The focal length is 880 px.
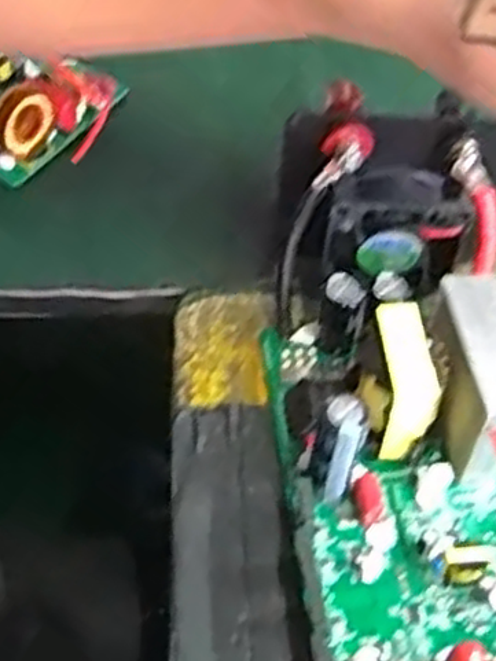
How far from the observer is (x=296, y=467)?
1.153 feet

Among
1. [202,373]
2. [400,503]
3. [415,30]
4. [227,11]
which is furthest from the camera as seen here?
[202,373]

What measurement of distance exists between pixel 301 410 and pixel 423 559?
0.078 metres

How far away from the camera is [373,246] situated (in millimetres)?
383

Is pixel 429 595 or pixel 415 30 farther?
pixel 429 595

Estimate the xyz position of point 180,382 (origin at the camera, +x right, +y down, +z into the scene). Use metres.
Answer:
(-0.029, 0.023, 0.387)

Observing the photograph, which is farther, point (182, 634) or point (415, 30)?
point (182, 634)

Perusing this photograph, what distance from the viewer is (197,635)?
315mm

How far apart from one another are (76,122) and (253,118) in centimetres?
9.6

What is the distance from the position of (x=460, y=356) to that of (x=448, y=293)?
0.029 m

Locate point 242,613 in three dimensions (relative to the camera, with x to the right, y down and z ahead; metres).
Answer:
(-0.002, 0.105, 0.319)

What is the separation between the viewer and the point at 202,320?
407 millimetres

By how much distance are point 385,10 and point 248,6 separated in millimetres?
54

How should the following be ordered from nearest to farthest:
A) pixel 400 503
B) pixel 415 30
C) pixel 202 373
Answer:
pixel 415 30 → pixel 400 503 → pixel 202 373

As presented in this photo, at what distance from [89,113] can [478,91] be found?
11.07 inches

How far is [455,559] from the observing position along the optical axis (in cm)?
31.7

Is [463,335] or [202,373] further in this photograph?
[202,373]

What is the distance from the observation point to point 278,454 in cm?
36.0

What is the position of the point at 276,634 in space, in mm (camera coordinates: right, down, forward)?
(11, 111, 314)

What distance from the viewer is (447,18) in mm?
257

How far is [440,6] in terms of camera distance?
25.7cm

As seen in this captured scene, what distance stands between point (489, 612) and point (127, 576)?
19.5 centimetres

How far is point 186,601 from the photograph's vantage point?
325 millimetres
